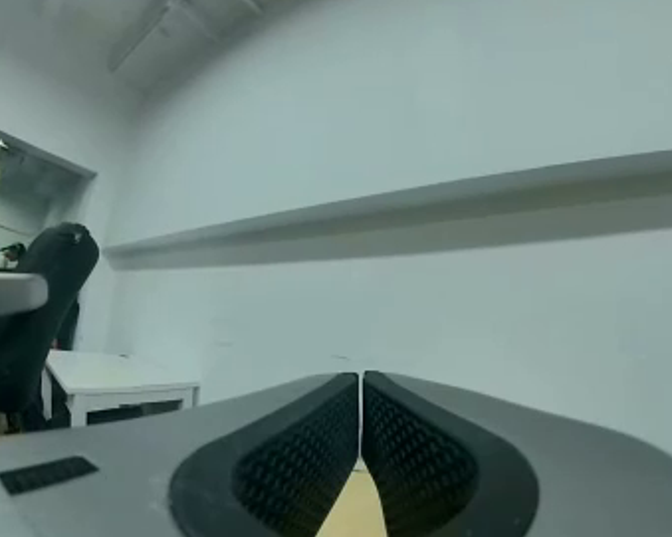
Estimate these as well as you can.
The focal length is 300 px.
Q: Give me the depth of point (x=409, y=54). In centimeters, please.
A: 88.9 centimeters
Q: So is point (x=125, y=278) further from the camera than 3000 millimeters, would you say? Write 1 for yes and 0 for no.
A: 0
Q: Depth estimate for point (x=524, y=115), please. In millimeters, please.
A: 650 millimeters
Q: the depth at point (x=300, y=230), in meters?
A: 1.215 meters
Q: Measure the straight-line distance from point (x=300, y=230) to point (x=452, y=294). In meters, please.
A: 0.655 meters
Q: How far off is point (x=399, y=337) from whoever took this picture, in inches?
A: 36.2 inches
